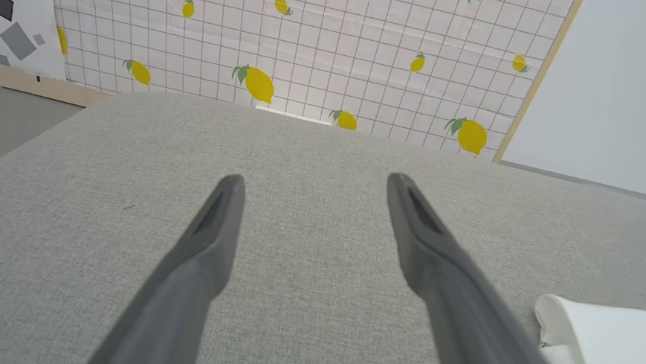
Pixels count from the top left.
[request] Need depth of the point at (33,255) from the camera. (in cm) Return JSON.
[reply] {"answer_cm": 23.8}
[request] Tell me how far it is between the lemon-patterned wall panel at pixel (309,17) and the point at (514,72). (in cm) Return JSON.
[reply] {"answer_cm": 51.9}
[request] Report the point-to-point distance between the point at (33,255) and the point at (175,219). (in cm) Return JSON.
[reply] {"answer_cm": 9.7}
